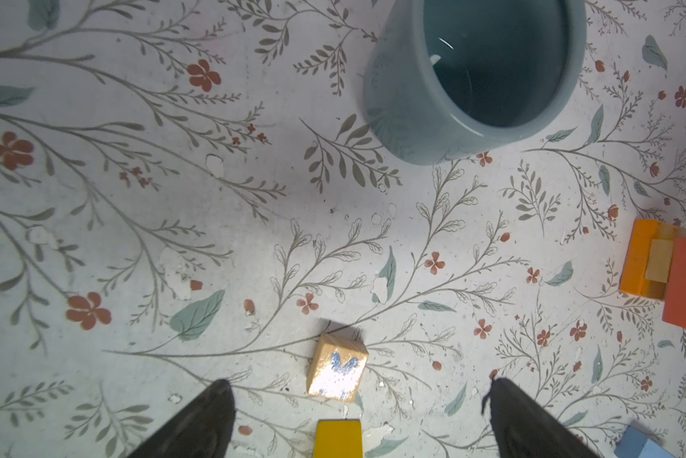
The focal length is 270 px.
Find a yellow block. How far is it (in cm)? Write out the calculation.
Pixel: (338, 453)
Opposite edges: (313, 452), (362, 452)
Apparent span = 362 - 313 = 49 px
Actual span ≈ 3.1 cm
Depth = focal length × actual span / apparent span = 270 × 3.1 / 49 = 17.1 cm
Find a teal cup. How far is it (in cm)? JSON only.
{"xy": [473, 68], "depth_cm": 16.0}
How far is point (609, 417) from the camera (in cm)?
24.6
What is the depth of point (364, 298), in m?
0.18
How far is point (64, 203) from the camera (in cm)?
13.3
